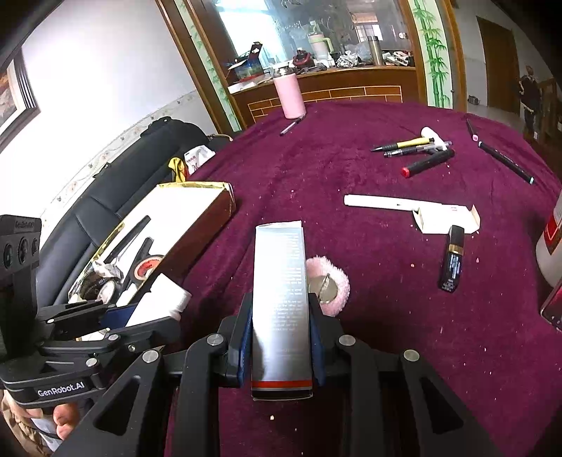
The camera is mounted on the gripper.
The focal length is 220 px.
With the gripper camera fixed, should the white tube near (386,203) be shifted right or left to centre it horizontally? left
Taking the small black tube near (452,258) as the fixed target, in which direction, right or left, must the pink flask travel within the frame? right
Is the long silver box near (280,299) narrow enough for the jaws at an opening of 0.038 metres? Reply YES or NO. YES
